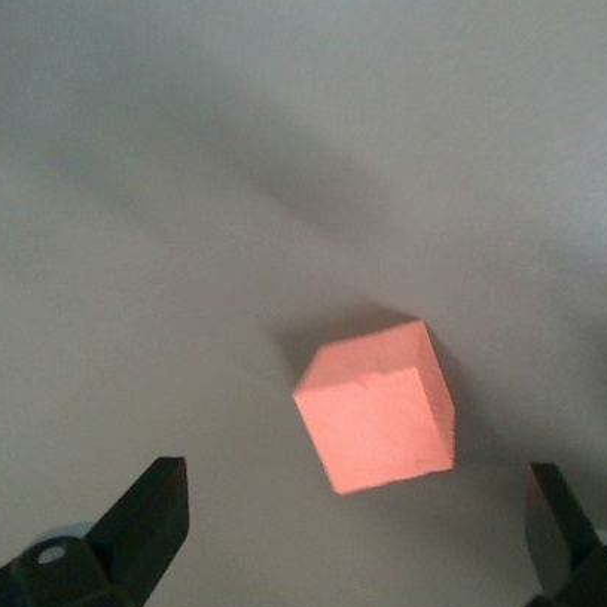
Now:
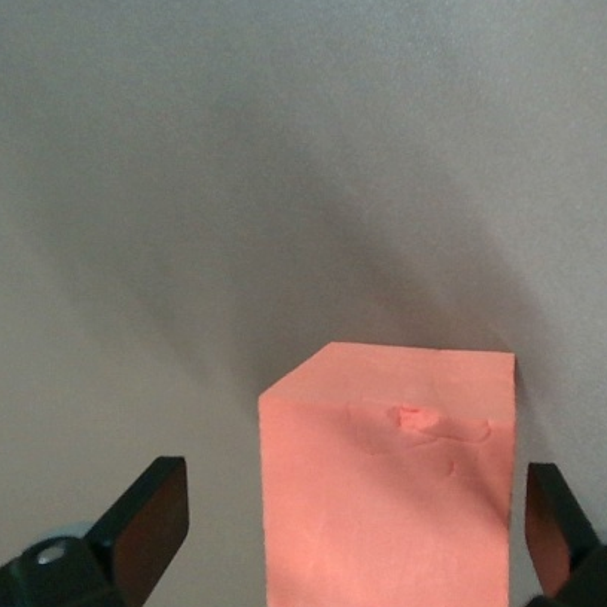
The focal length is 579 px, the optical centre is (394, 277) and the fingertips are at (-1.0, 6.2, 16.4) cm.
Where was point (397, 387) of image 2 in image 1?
[360, 365]
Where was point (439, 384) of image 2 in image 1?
[381, 357]
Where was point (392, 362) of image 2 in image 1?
[355, 349]
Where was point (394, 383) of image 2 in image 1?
[358, 363]
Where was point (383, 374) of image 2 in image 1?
[351, 359]
